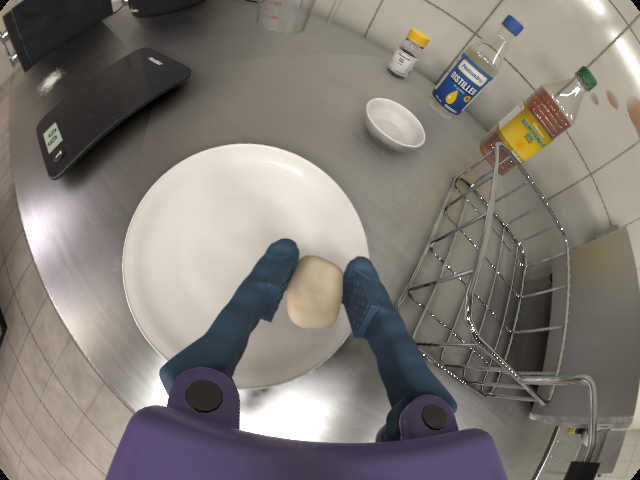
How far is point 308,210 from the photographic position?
203 millimetres

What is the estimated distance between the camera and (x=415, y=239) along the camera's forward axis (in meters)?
0.24

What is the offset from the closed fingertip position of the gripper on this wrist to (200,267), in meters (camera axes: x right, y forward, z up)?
(-0.091, 0.031, -0.004)

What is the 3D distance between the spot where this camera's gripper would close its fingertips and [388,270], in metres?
0.10

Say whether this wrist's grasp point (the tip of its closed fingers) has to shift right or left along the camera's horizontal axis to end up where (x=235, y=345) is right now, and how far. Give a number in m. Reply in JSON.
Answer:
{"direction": "left", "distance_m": 0.026}

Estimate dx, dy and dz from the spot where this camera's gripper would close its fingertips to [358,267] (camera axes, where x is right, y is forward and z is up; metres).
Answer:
(0.020, -0.012, 0.003)

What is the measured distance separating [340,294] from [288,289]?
0.095 ft

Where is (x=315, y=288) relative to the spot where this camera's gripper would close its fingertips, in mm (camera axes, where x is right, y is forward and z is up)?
(-2, -12, -8)

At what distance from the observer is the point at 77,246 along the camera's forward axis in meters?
0.14

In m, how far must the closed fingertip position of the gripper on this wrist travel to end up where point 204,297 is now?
0.09

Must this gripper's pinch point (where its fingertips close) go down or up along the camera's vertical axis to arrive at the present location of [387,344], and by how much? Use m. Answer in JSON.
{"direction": "down", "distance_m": 0.025}

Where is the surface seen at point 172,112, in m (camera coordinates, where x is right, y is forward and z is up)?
(-0.170, 0.209, 0.147)

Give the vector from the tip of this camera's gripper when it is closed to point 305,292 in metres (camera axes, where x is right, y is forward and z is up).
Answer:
(-0.007, -0.011, -0.010)

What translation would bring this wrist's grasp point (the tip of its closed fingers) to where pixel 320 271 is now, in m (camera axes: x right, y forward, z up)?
(0.001, -0.010, 0.001)

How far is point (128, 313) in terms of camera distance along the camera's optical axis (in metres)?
0.14

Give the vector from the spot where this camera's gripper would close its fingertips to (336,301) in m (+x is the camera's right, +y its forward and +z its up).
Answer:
(0.009, -0.007, -0.016)

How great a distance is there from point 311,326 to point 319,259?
0.04m

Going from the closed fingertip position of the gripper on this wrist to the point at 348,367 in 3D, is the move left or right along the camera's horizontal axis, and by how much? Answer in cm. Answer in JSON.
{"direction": "right", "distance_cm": 2.4}

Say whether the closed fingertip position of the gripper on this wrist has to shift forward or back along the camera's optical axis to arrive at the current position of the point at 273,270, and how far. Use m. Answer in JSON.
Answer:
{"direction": "back", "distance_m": 0.031}

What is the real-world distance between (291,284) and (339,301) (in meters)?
0.03
